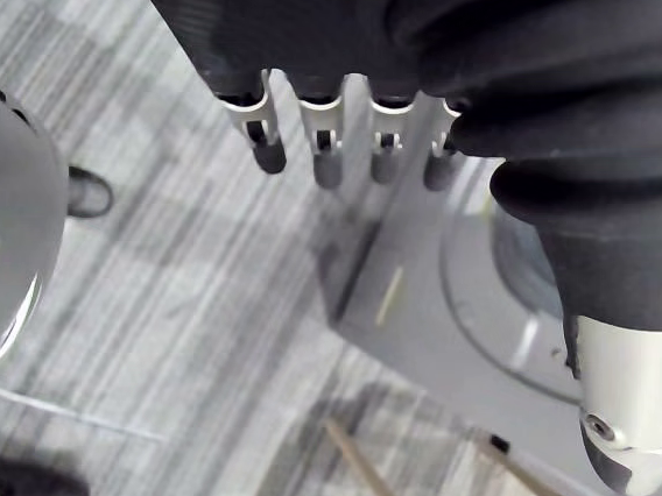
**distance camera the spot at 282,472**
626mm

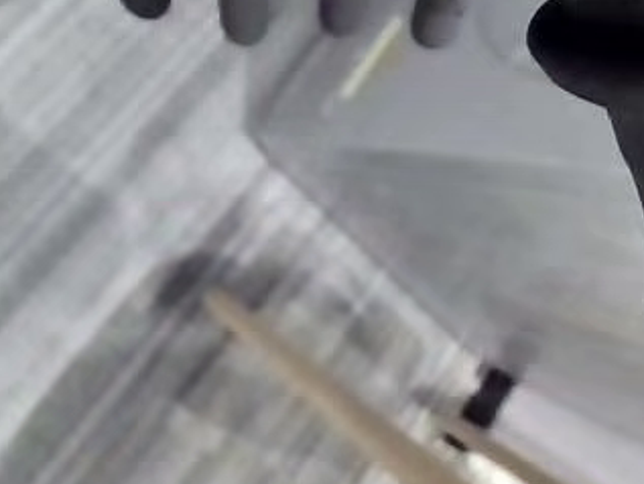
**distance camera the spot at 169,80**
601mm

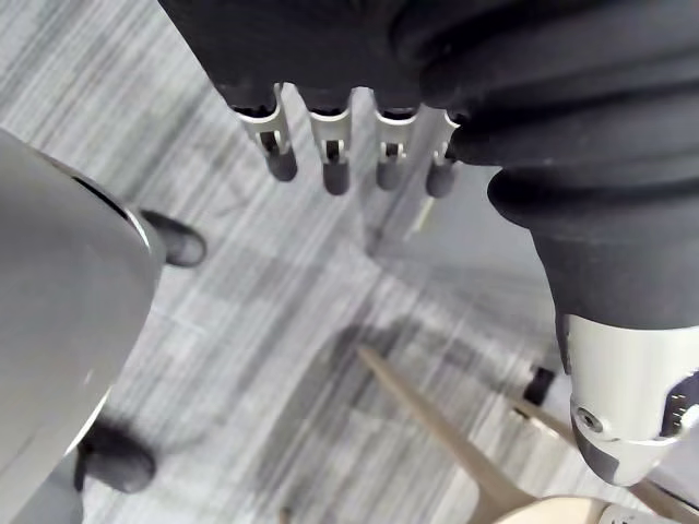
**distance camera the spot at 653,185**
45mm

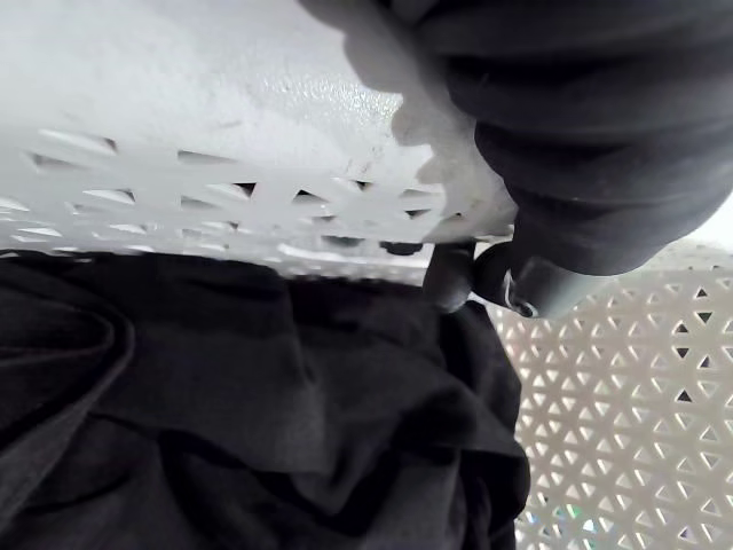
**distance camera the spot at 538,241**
75mm

